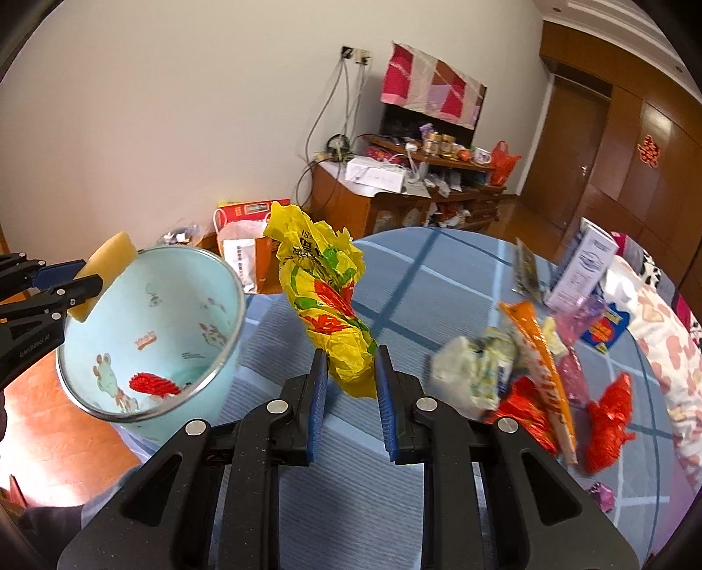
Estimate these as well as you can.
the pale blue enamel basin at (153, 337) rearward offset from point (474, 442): 10.3 inches
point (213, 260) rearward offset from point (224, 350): 3.3 inches
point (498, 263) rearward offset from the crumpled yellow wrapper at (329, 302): 8.6 inches
